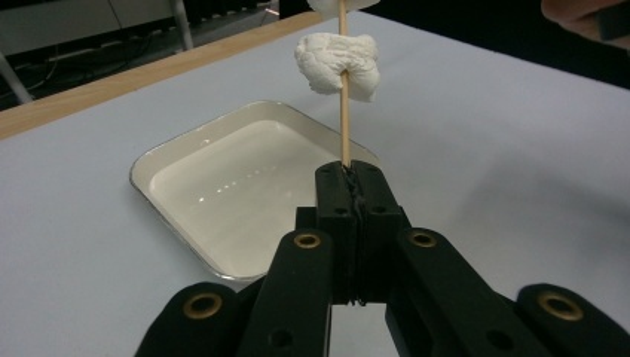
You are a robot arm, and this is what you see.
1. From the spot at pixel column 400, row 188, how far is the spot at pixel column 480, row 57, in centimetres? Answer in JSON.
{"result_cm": 30}
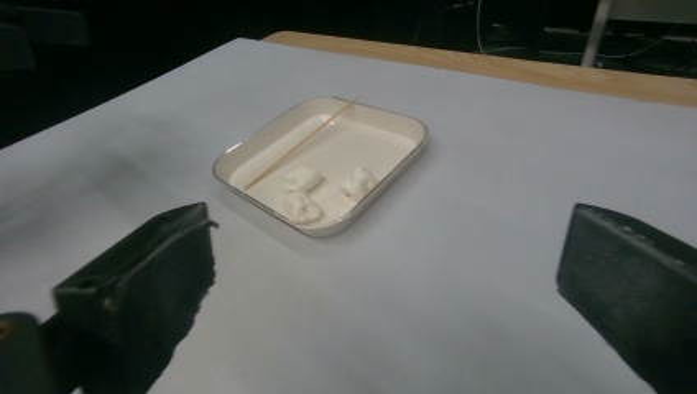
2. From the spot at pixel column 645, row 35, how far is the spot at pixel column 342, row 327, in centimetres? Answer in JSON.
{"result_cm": 203}
